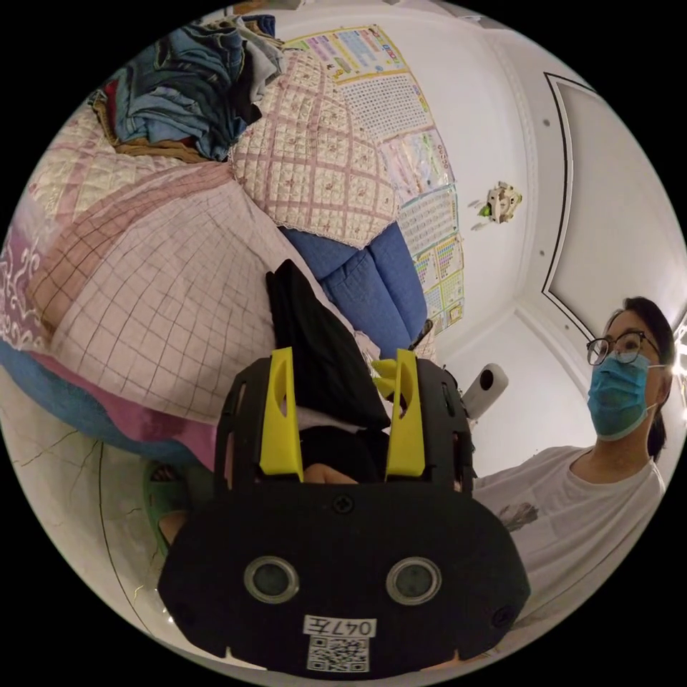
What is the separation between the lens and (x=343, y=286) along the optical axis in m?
2.497

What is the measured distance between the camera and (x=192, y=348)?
428 mm

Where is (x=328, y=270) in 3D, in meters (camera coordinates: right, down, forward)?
(-0.242, -0.983, 2.324)

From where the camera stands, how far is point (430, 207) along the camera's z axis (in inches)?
125.41

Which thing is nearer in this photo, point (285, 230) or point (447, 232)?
point (285, 230)

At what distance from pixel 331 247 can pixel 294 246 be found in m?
0.421

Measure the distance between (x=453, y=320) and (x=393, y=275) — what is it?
13.124ft

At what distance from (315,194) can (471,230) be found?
4277mm

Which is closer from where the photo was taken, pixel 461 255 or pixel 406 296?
pixel 406 296

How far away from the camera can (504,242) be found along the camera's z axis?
4408mm

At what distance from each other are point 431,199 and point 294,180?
118.70 inches

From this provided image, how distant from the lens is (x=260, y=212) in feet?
4.688

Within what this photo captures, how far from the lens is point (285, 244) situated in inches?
67.18

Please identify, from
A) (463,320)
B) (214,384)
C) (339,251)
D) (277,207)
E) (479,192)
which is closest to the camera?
(214,384)

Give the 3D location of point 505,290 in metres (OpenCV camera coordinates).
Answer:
(5.829, -2.259, 5.919)

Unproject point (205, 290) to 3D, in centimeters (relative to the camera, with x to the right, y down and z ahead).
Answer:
(-45.9, -19.5, 53.9)

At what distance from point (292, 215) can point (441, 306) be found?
483.1 cm

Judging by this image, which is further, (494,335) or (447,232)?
(494,335)

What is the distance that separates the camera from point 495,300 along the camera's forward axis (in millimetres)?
6100

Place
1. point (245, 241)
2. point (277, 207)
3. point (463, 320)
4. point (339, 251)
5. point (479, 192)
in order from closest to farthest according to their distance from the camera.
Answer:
point (245, 241) → point (277, 207) → point (339, 251) → point (479, 192) → point (463, 320)

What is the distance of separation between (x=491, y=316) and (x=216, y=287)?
340.08 inches

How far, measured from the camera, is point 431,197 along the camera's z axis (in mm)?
3020

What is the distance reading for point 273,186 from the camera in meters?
1.359
